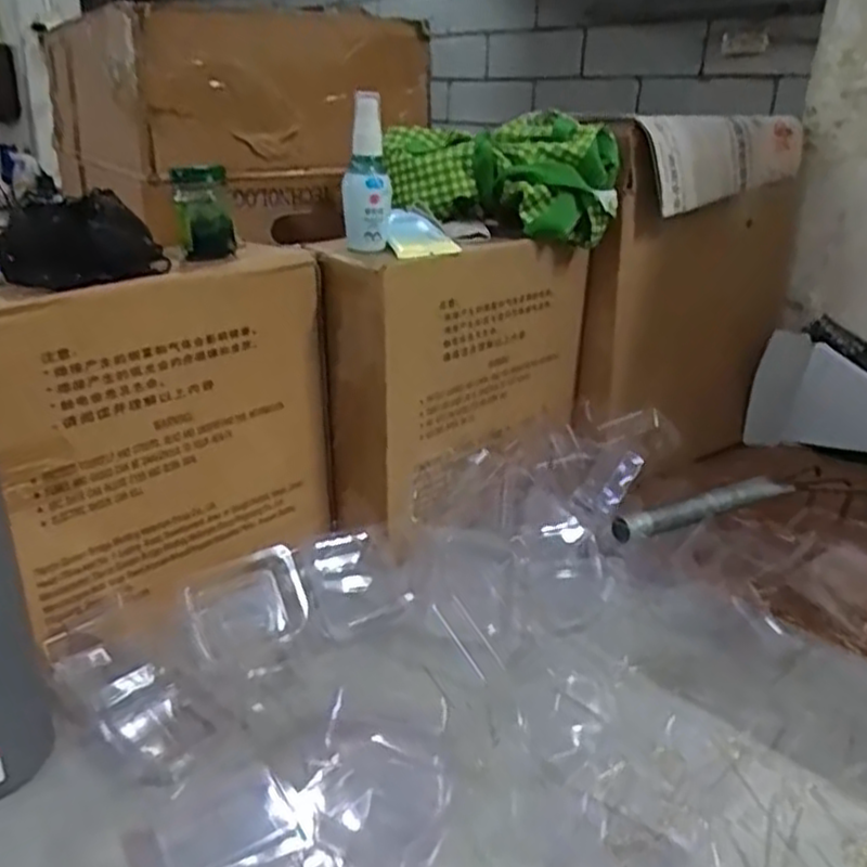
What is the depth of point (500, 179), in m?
0.693
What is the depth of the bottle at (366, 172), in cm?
63.3
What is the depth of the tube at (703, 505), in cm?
69.9
